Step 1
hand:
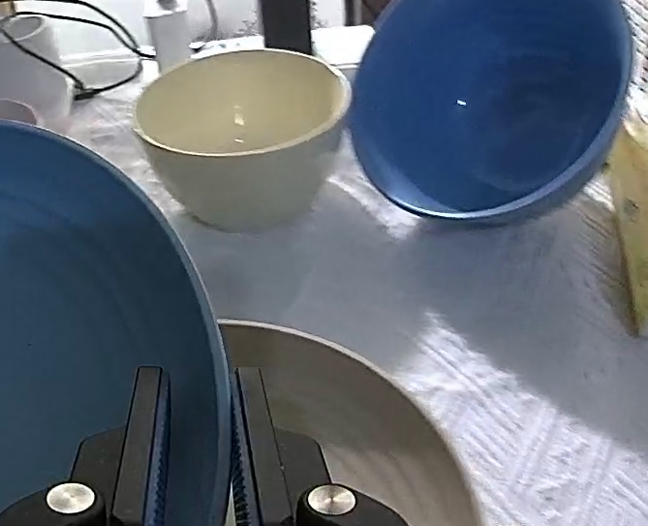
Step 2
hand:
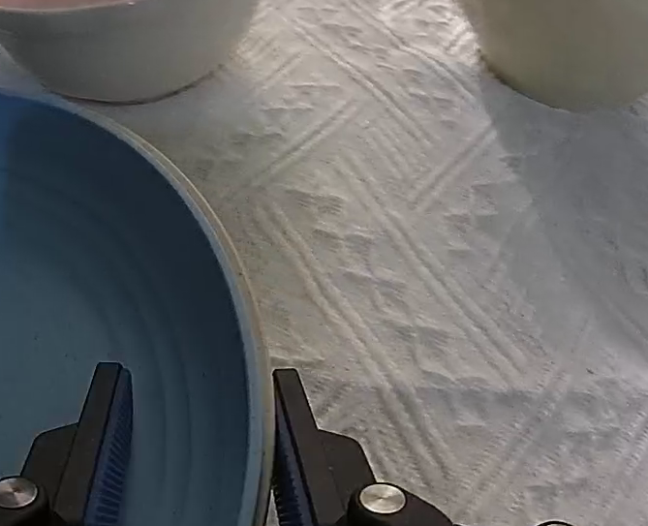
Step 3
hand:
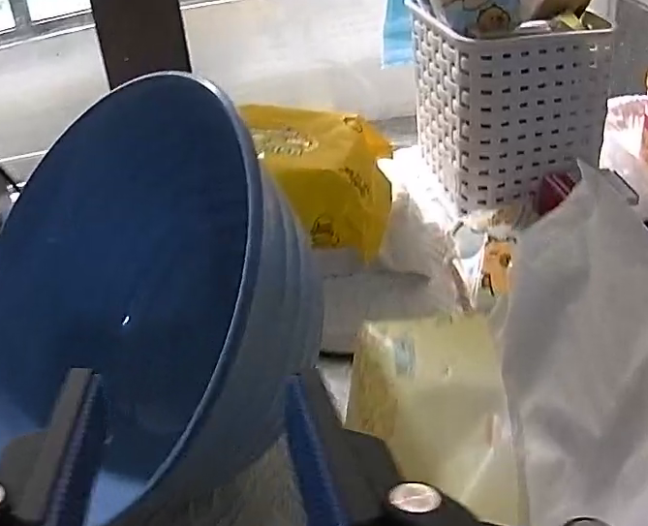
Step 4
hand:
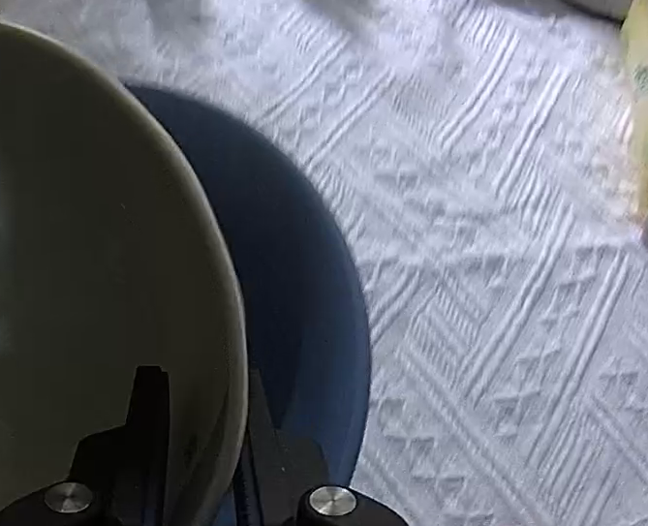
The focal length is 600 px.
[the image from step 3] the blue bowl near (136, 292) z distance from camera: 0.256 metres
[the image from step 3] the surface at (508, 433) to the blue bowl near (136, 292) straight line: 0.169 metres
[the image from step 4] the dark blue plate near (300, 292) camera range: 0.143 metres
